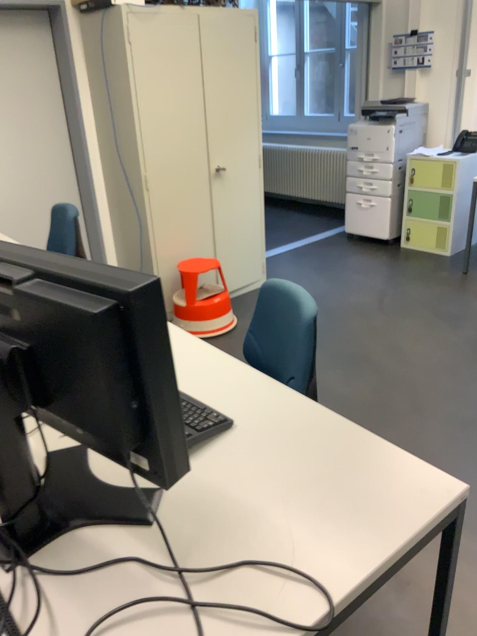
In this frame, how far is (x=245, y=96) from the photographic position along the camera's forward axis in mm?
3598

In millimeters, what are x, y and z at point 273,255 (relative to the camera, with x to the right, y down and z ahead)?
(307, -472, 4582)

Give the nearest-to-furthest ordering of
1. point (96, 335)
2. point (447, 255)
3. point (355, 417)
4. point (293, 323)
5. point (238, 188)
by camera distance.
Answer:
point (96, 335), point (293, 323), point (355, 417), point (238, 188), point (447, 255)

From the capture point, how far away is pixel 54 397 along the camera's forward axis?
0.90m

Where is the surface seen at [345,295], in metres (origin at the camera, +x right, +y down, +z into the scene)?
(0.78, -0.11, 3.86)

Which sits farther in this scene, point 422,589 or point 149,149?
point 149,149

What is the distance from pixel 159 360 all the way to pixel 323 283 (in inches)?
134

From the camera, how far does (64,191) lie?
369 centimetres

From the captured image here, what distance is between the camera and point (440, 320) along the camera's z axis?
11.3 ft

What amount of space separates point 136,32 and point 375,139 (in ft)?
8.16

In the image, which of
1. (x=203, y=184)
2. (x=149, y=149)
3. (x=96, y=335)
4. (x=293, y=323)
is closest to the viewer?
(x=96, y=335)

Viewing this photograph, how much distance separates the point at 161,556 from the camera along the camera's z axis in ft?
3.08

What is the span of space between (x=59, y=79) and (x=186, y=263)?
1414 millimetres

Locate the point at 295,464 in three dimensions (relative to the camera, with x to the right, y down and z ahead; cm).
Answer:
(12, 33, 115)

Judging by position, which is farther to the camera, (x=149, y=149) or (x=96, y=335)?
(x=149, y=149)

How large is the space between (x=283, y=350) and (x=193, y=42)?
231 centimetres

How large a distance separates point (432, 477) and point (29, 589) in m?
0.79

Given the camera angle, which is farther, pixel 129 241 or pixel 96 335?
pixel 129 241

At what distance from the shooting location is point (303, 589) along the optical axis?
866 mm

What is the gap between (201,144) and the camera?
3441 millimetres

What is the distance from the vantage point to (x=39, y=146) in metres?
3.48

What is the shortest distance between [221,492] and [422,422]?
1633 mm

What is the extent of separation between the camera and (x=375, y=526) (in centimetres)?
98
